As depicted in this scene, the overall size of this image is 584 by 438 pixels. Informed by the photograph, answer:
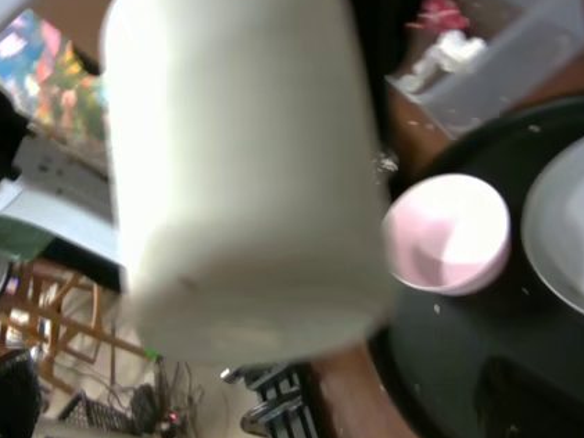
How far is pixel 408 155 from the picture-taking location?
1.862 ft

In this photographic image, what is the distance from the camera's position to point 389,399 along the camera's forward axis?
1.382ft

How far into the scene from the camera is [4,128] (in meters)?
0.336

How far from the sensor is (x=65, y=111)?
2.153m

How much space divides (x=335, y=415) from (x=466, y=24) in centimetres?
50.3

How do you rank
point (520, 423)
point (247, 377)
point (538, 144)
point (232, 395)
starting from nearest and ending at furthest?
point (520, 423) < point (538, 144) < point (247, 377) < point (232, 395)

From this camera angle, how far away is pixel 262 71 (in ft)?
0.303

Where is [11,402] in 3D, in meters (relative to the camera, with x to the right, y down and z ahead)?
(-0.054, 0.035, 0.082)

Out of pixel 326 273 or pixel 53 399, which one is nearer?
pixel 326 273

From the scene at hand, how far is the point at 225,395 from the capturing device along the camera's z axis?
1582mm

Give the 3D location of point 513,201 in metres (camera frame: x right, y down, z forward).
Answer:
(0.214, -0.017, 0.455)

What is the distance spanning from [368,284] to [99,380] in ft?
7.602

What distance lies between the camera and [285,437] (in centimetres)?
47.2

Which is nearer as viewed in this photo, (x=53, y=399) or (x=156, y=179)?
(x=156, y=179)

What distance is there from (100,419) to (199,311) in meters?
1.927

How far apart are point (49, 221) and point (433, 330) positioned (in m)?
0.366

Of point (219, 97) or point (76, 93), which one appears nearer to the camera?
point (219, 97)

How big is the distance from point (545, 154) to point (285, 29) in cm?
43.7

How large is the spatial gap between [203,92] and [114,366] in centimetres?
227.3

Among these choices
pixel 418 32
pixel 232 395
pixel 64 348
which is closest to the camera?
pixel 418 32

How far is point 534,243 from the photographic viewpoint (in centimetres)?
41.5

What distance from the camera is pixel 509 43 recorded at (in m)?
0.436

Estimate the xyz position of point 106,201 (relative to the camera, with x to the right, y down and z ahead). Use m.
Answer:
(-0.166, -0.015, 0.389)
